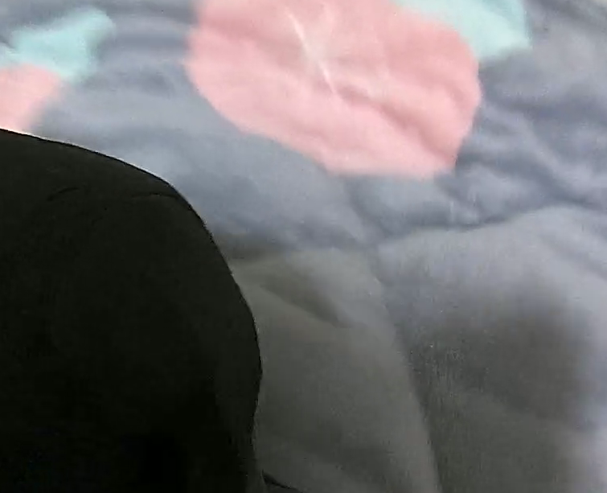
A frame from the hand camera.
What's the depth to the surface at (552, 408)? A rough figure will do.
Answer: 18 cm
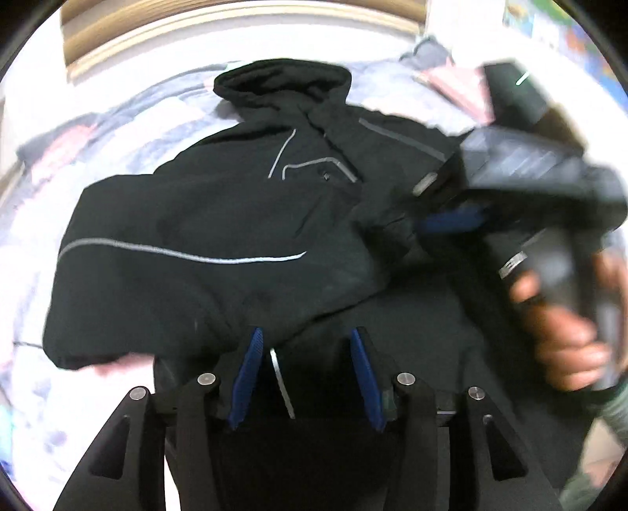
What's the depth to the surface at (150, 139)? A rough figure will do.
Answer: 36 cm
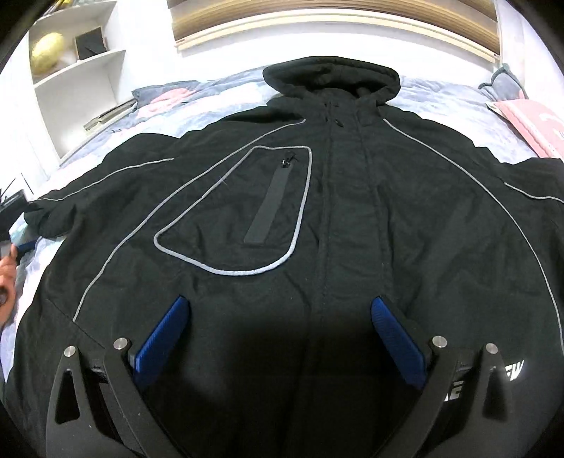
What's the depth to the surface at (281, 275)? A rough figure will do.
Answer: 13 cm
